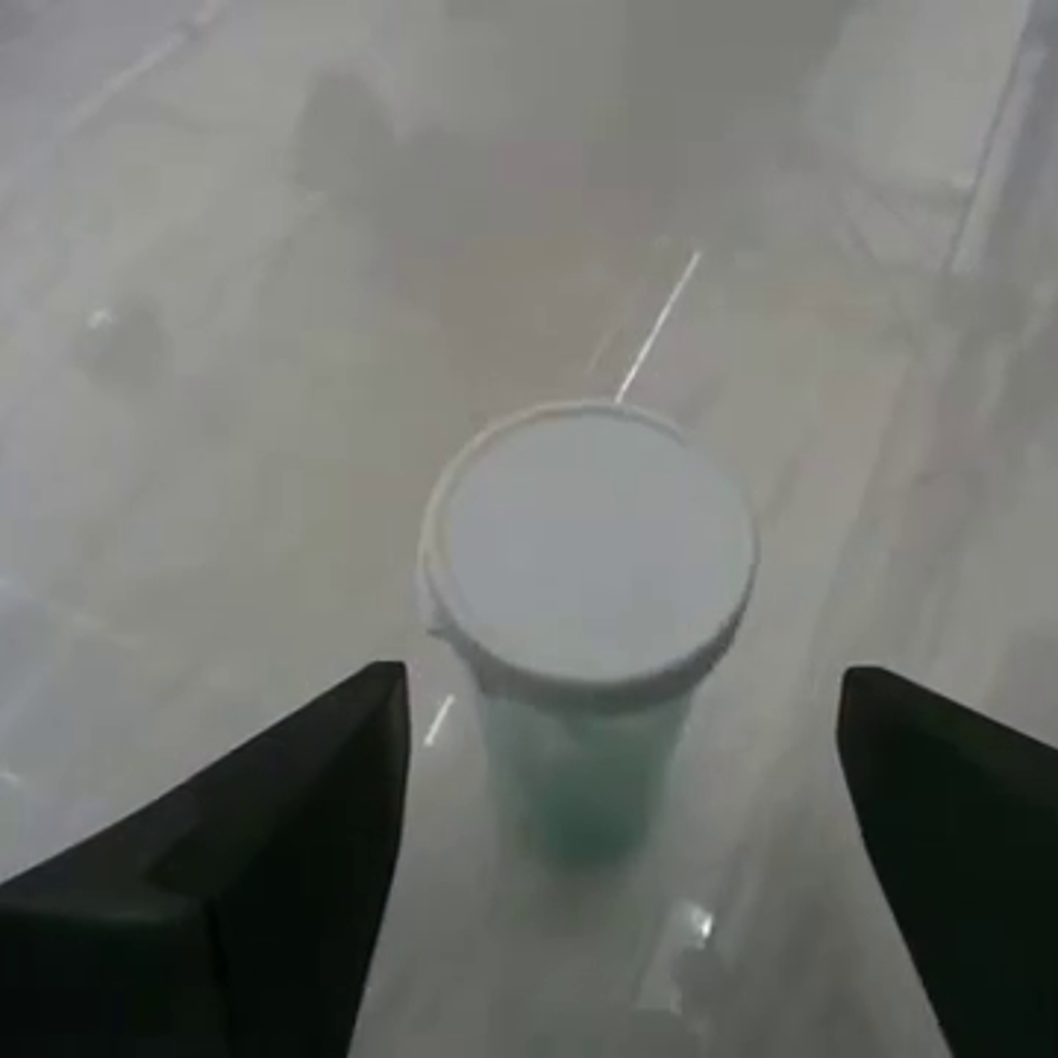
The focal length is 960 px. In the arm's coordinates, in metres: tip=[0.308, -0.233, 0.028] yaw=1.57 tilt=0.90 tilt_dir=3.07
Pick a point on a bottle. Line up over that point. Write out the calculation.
Bottle: at (583, 636)
Spot straight below the gripper: (631, 703)
Error right in the image ~ -0.010 m
Error up in the image ~ -0.009 m, ignoring height (the point only appears above the landing spot because of the viewpoint)
Image right, in the arm's axes = (cos(yaw), sin(yaw)) = (cos(1.57), sin(1.57)) = (0.001, 1.000)
Image up, in the arm's axes = (-sin(yaw), cos(yaw)) = (-1.000, 0.001)
Move = error right * image right + error up * image up = -0.010 * (0.001, 1.000) + (-0.009) * (-1.000, 0.001) = (0.009, -0.010) m
Target = tip + move = (0.308, -0.233) + (0.009, -0.010) = (0.317, -0.243) m
Distance to move = sqrt(0.009**2 + (-0.010)**2) = 0.013 m
Lined up already (within 0.02 m)? 0.013 < 0.02, so yes
